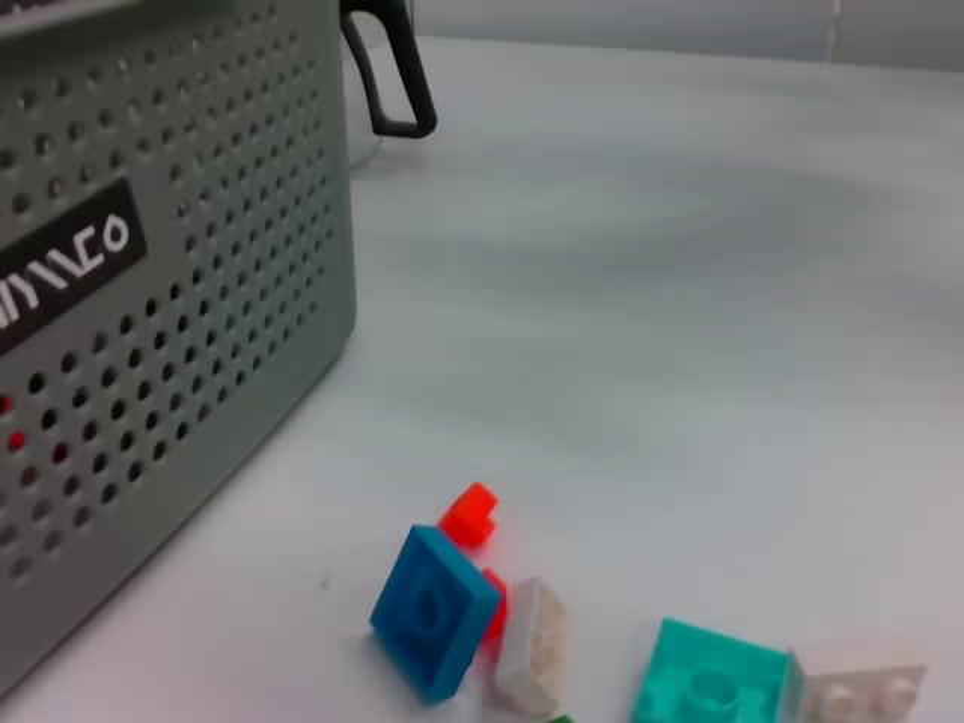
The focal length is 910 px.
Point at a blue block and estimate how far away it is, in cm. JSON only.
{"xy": [437, 603], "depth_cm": 23.8}
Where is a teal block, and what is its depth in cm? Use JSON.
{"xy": [708, 677], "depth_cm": 22.8}
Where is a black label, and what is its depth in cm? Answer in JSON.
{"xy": [71, 256], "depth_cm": 21.9}
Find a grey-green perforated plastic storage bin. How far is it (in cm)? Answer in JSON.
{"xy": [178, 274], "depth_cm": 25.6}
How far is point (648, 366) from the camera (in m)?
0.37
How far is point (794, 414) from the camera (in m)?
0.34
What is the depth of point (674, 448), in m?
0.32
